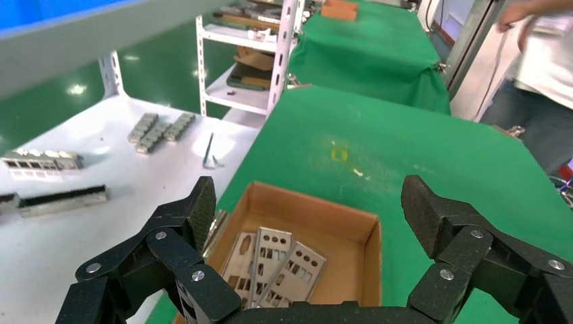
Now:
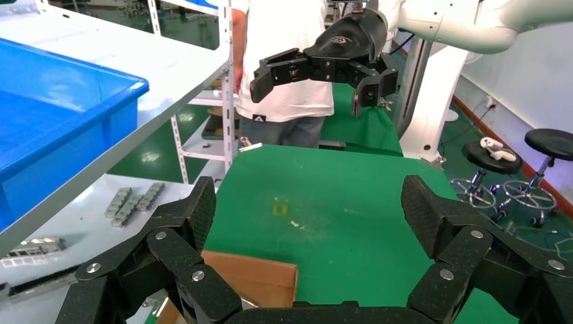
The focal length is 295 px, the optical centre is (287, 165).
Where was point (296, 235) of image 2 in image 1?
[361, 186]
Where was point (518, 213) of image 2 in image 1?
hidden
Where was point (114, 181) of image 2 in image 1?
[138, 106]
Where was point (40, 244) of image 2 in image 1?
[54, 158]
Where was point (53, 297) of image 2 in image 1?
[68, 217]
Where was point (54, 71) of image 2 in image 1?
out of view
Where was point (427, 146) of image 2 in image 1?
hidden
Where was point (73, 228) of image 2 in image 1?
[92, 148]
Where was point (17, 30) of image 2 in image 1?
out of view
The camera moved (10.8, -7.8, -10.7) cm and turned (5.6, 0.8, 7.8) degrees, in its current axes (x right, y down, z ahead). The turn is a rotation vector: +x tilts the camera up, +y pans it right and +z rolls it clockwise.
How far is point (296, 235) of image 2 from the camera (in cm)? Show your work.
In image 1: (361, 186)
Lens distortion: small
With the camera's turn undone = (361, 186) rotated by (-5.6, -0.8, -7.8) degrees = (362, 205)
Disparity in x = 362 - 296 = 66 px
Pixels from centre = 362 - 287 = 75 px
Depth = (focal length * move right - pixels from centre * move ahead) / disparity = (295 * 10.8 - 75 * (-10.7)) / 66 = (3186 - (-802.5)) / 66 = 3988.5 / 66 = 60.4 cm
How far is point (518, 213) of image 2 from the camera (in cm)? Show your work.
In image 1: hidden, so can't triangulate
Depth ≈ 204.6 cm
